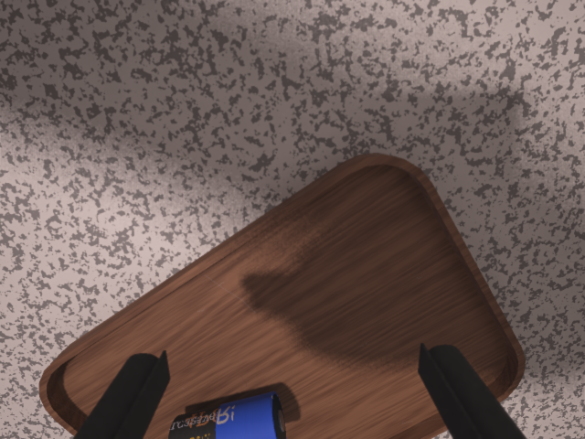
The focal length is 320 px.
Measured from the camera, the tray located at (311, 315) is 0.15m away.
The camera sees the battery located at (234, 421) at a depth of 0.15m.
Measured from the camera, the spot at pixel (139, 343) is 0.15m away.
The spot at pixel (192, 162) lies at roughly 0.13m from the camera.
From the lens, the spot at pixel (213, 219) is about 0.14m away.
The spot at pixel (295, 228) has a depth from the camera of 0.14m.
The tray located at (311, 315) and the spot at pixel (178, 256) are 0.07m apart.
